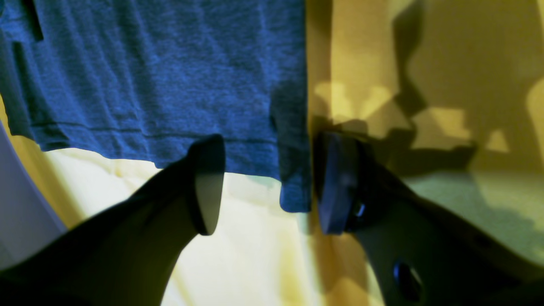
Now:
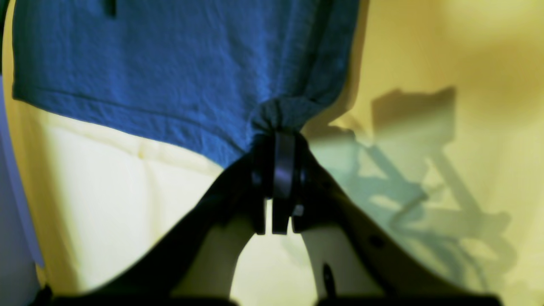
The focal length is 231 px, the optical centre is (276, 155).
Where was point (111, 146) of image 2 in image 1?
[94, 168]
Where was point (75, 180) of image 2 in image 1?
[84, 204]
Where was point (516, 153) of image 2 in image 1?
out of view
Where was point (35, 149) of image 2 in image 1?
[42, 178]
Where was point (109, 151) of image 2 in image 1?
[96, 174]
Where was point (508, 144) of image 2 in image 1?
out of view
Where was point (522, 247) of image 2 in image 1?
out of view
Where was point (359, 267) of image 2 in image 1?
on the gripper
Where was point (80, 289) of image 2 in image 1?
hidden
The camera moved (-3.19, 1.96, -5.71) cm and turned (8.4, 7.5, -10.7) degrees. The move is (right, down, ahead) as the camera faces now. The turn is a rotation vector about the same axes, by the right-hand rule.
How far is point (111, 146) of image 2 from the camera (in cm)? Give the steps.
In image 1: (94, 168)
Lens distortion: small
Corrected for the turn = (94, 168) rotated by (-8.4, -7.5, 10.7) degrees = (35, 164)
Disparity in x = 35 − 111 = -76 px
Pixels from centre = 35 − 276 = -241 px
Depth = (focal length × move right − pixels from centre × move ahead) ÷ disparity = (231 × (-3.19) − (-241) × (-5.71)) ÷ (-76) = (-736.89 − 1376.11) ÷ (-76) = -2113 ÷ (-76) = 27.8 cm
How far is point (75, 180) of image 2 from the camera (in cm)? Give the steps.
In image 1: (84, 204)
Lens distortion: small
Corrected for the turn = (84, 204) rotated by (-8.4, -7.5, 10.7) degrees = (7, 203)
Disparity in x = 7 − 75 = -68 px
Pixels from centre = 7 − 276 = -269 px
Depth = (focal length × move right − pixels from centre × move ahead) ÷ disparity = (231 × (-3.19) − (-269) × (-5.71)) ÷ (-68) = (-736.89 − 1535.99) ÷ (-68) = -2272.88 ÷ (-68) = 33.4 cm
